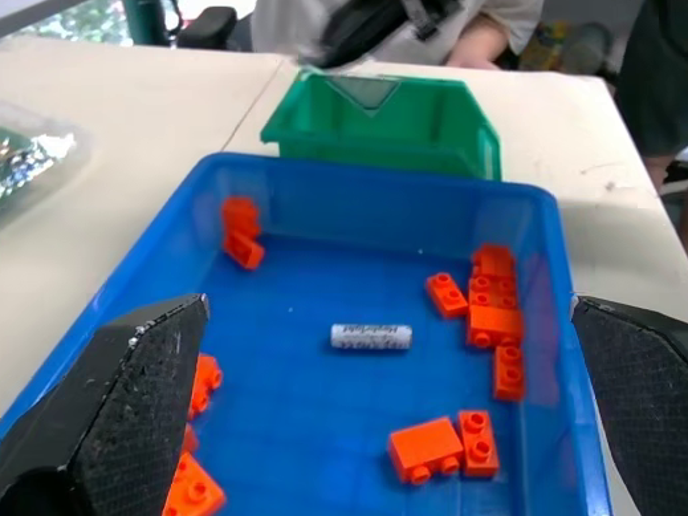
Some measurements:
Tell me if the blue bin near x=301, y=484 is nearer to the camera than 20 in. Yes
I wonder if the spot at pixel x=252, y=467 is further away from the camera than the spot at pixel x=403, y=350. No
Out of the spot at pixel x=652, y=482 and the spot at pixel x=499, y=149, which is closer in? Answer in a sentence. The spot at pixel x=652, y=482 is closer.
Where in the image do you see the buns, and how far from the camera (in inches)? This photo doesn't show any buns.
